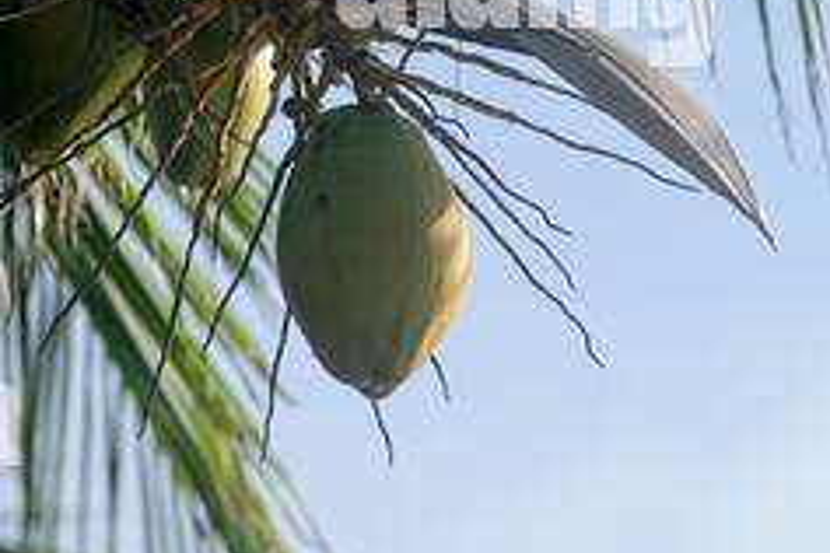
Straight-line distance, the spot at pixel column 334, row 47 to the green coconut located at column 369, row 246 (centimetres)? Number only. 29.9
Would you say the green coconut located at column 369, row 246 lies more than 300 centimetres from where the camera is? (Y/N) Y
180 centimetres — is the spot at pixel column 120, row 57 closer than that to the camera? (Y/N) N
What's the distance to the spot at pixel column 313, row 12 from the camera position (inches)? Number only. 160.5
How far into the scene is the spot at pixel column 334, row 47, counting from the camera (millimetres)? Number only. 4098
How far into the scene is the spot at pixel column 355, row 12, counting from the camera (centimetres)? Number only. 408.0
